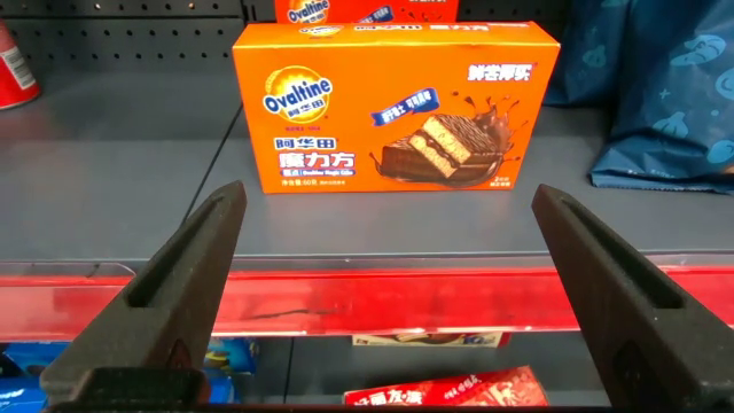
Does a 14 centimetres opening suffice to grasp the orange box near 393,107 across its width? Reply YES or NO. YES
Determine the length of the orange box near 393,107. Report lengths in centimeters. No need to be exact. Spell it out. Eighteen centimetres
